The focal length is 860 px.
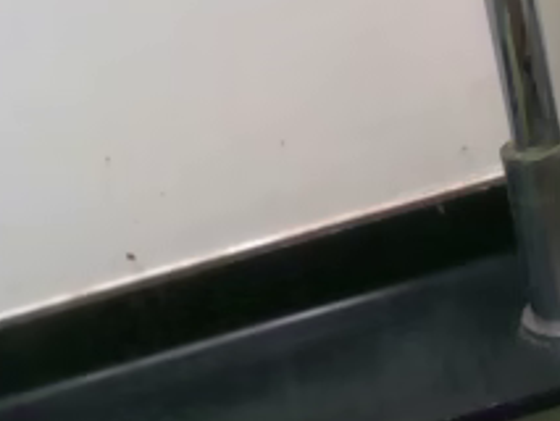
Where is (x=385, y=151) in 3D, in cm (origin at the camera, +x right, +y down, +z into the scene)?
(6.4, -3.5, 51.4)

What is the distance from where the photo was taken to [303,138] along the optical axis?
20.10 inches

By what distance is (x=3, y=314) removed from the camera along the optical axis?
21.26 inches

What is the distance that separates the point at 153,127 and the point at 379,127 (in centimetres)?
12.9

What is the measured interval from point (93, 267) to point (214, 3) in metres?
0.170

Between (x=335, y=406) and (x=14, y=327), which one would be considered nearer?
(x=335, y=406)

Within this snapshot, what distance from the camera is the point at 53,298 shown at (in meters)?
0.538

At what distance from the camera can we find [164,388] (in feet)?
1.651

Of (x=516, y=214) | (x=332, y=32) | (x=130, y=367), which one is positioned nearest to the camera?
(x=516, y=214)

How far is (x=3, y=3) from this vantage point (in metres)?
0.485

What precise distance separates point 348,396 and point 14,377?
0.215 metres

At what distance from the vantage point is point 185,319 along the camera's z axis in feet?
1.729

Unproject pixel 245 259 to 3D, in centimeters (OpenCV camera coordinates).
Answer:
(-1.8, 2.9, 51.7)

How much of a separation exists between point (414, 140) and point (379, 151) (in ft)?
0.070

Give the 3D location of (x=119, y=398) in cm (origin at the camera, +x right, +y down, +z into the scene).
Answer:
(-8.9, 10.7, 50.7)

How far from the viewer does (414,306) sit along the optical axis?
0.499 meters

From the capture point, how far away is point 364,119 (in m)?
0.508

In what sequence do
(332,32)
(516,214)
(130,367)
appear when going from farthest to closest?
1. (130,367)
2. (332,32)
3. (516,214)

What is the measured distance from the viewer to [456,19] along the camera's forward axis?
0.491 metres

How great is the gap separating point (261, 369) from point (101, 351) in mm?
105

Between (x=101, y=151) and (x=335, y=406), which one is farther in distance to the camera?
(x=101, y=151)

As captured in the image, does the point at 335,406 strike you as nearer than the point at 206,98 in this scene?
Yes

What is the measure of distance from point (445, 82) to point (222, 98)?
0.424 feet
